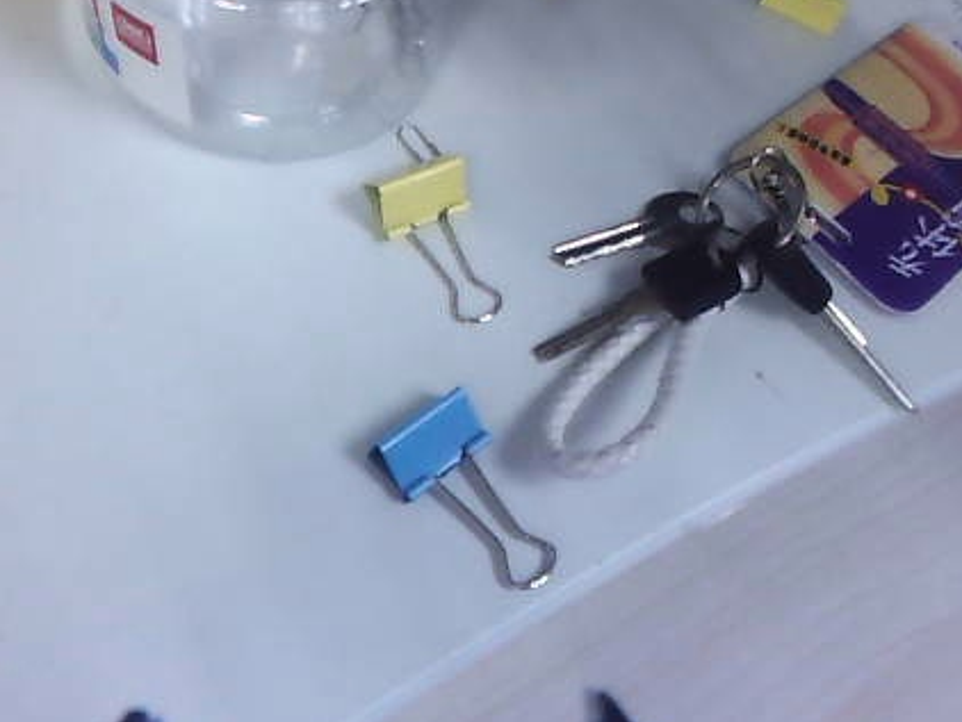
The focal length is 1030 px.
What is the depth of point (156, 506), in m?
0.23
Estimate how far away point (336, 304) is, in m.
0.26
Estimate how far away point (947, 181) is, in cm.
31.1
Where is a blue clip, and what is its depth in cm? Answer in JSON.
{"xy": [443, 438], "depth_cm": 24.2}
